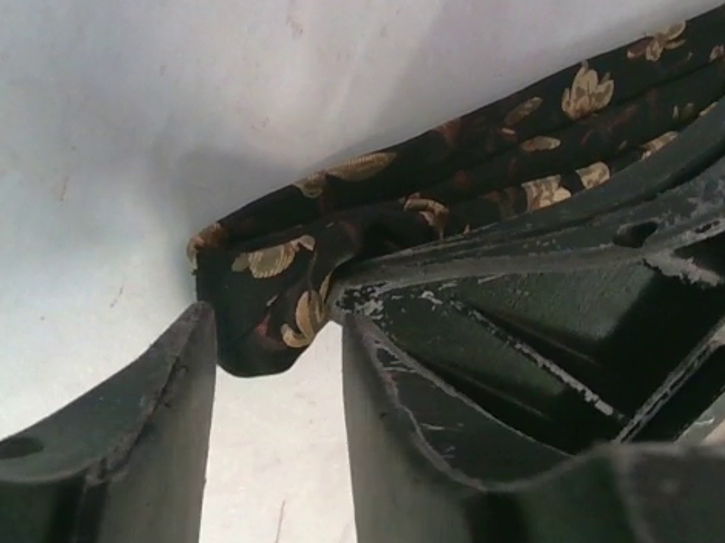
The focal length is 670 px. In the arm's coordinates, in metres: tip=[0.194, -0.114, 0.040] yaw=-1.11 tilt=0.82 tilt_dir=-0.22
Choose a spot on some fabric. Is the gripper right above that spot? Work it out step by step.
Fabric: at (528, 151)
Spot straight below the gripper: (243, 310)
Offset right in the image ≈ 0.127 m
Offset up in the image ≈ 0.026 m
Image right, in the arm's axes = (cos(yaw), sin(yaw)) = (cos(-1.11), sin(-1.11)) = (0.445, -0.896)
Image up, in the arm's axes = (-sin(yaw), cos(yaw)) = (0.896, 0.445)
Move = offset right × image right + offset up × image up = 0.127 × (0.445, -0.896) + 0.026 × (0.896, 0.445) = (0.080, -0.102) m
New position = tip + move = (0.194, -0.114) + (0.080, -0.102) = (0.274, -0.216) m
Length of the move = √(0.080² + (-0.102)²) = 0.130 m
Lined up (within 0.02 m)? 0.130 ≥ 0.02, so no
